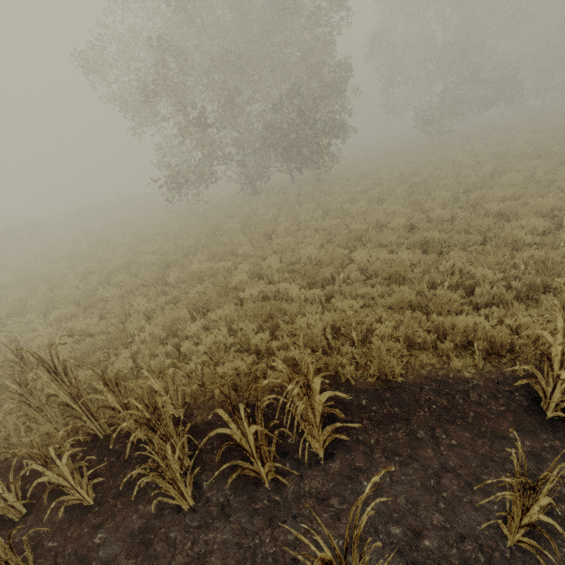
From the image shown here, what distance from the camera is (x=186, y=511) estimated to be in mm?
3482

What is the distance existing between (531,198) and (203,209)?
17.9 m

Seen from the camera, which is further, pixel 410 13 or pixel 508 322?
pixel 410 13

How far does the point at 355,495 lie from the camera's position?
328cm

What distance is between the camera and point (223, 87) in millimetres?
14445

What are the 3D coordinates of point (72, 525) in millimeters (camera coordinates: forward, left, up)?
(3594, 2667, -3094)

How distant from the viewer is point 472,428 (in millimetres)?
3658

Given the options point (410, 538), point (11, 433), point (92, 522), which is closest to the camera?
point (410, 538)

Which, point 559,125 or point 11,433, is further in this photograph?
point 559,125

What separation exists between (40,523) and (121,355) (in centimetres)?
284

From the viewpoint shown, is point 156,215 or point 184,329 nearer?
point 184,329

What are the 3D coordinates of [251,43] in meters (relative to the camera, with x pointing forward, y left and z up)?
(15.88, 1.76, 13.42)

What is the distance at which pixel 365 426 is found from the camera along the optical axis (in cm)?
397

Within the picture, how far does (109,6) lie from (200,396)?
23.0 m

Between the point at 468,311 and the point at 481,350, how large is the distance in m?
0.91

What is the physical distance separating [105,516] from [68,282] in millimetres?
9843

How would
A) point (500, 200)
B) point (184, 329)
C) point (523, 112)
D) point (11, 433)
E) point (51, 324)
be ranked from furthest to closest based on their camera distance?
point (523, 112)
point (500, 200)
point (51, 324)
point (184, 329)
point (11, 433)

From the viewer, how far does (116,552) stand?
3.26m

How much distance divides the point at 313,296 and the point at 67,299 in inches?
313

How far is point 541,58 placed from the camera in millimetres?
29812

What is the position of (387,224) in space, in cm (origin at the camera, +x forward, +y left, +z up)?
(952, -355, 195)
